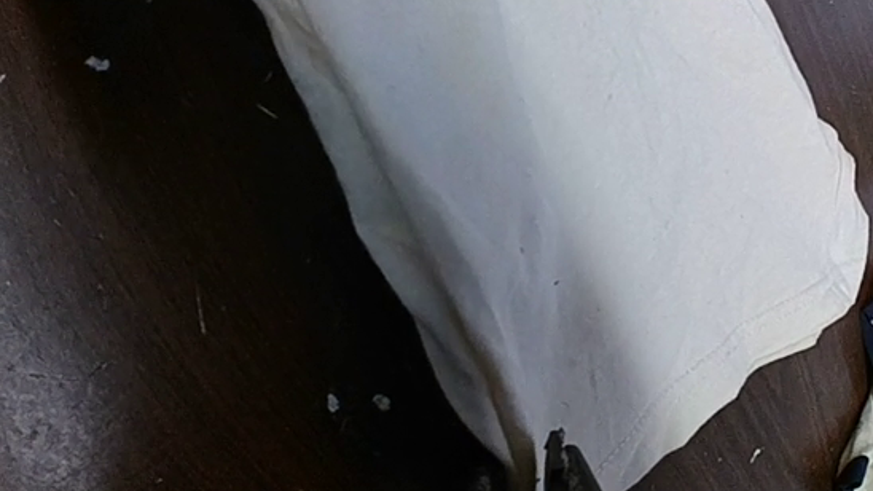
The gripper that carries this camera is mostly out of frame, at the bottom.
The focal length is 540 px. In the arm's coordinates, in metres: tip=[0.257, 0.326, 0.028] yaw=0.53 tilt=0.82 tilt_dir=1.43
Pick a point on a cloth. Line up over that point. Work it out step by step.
Cloth: at (596, 179)
Going straight down, the gripper lands at: (526, 468)
Error right in the image ≈ 0.030 m
Error up in the image ≈ 0.061 m
Image right, in the arm's axes = (cos(yaw), sin(yaw)) = (cos(0.53), sin(0.53)) = (0.863, 0.506)
Image up, in the arm's axes = (-sin(yaw), cos(yaw)) = (-0.506, 0.863)
Move = error right × image right + error up × image up = 0.030 × (0.863, 0.506) + 0.061 × (-0.506, 0.863) = (-0.005, 0.068) m
Goal = tip + move = (0.257, 0.326) + (-0.005, 0.068) = (0.252, 0.394) m
Length of the move = √((-0.005)² + 0.068²) = 0.068 m
Lined up to begin with (within 0.02 m)? 0.068 ≥ 0.02, so no
